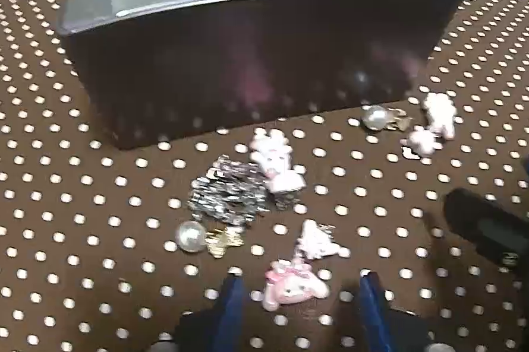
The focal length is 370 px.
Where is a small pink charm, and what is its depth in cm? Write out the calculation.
Location: (291, 282)
Edges: (287, 261), (297, 303)
Apparent span = √((297 - 287)² + (303 - 261)²) = 43 px
Real span ≈ 1.6 cm
Depth = focal length × real span / apparent span = 370 × 1.6 / 43 = 13.8 cm
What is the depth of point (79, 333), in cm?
11.3
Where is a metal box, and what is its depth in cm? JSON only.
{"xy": [182, 38], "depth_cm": 10.3}
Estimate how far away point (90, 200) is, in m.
0.133
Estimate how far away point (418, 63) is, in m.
0.152
